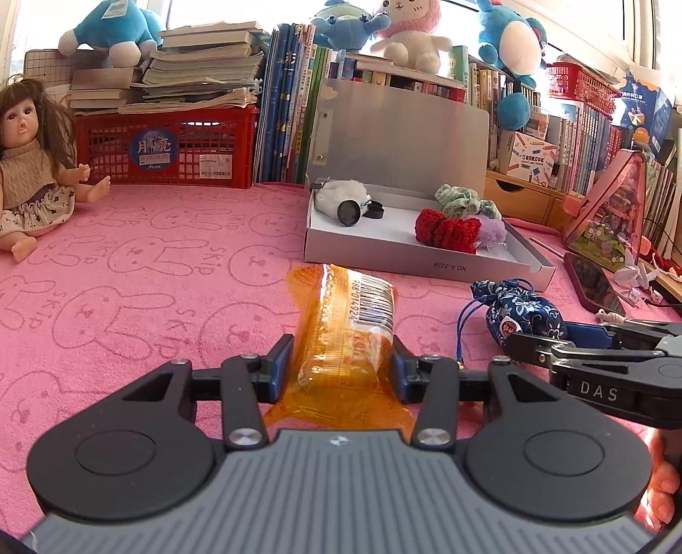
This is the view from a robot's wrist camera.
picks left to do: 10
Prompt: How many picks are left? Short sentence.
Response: There are 10 picks left.

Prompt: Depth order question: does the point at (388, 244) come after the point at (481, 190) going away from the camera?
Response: No

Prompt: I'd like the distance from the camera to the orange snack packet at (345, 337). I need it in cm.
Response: About 12.3 cm

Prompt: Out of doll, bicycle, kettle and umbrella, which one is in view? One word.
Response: Doll

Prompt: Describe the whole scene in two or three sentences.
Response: A black and grey gripper holds an orange wrapped packet over a pink surface printed with rabbit outlines. Behind it is an open box with scrunchies and a fluffy white item inside, with a doll off to the left. Books, a red basket and plush toys line the back by the windows.

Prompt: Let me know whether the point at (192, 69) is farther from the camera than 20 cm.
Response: Yes

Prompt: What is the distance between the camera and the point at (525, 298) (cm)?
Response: About 21.6 cm

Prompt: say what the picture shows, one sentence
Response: A gripper is holding an orange packet above a pink rabbit-print surface, with an open box, books, a doll and plush toys around it.

